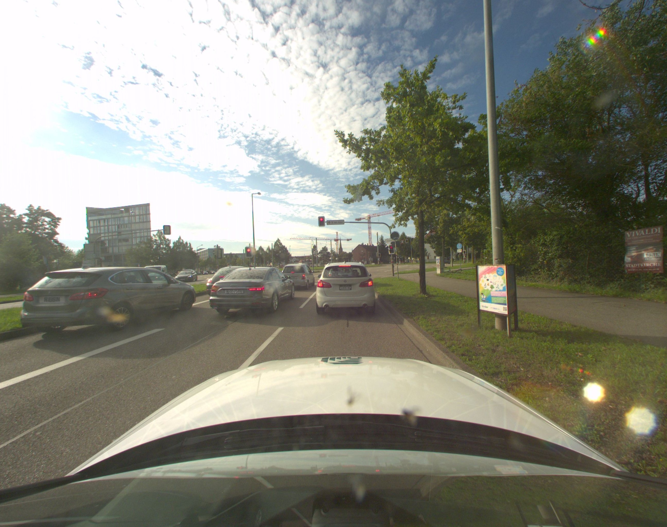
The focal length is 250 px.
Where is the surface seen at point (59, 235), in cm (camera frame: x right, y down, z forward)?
(-5757, -539, 5148)

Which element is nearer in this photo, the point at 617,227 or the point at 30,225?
the point at 617,227

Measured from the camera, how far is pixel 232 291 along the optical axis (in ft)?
24.0

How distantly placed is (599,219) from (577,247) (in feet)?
3.30

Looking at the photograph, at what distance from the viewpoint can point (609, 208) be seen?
7.97 metres

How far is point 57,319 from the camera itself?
5381 millimetres

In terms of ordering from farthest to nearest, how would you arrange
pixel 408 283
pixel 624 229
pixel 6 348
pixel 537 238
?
pixel 408 283, pixel 537 238, pixel 624 229, pixel 6 348

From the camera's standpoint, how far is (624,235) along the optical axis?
7.18 meters

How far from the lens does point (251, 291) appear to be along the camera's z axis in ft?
23.7

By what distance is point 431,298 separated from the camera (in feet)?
27.3

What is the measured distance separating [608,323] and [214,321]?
29.2 ft

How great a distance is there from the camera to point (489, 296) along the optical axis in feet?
15.4

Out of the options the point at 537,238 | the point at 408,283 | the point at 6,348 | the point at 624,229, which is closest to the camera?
the point at 6,348

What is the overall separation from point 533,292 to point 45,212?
79.7m

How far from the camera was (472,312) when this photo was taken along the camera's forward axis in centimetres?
624

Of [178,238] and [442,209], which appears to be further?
[178,238]

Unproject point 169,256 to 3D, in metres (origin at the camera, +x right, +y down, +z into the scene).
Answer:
(-47.56, -1.63, 70.50)

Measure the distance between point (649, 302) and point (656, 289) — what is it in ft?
3.07

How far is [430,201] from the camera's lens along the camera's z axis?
928cm

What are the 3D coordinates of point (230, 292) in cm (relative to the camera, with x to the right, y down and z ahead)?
(-315, 90, 730)

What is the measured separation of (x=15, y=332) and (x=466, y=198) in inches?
489

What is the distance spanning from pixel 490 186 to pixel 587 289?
6300mm

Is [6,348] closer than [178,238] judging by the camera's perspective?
Yes
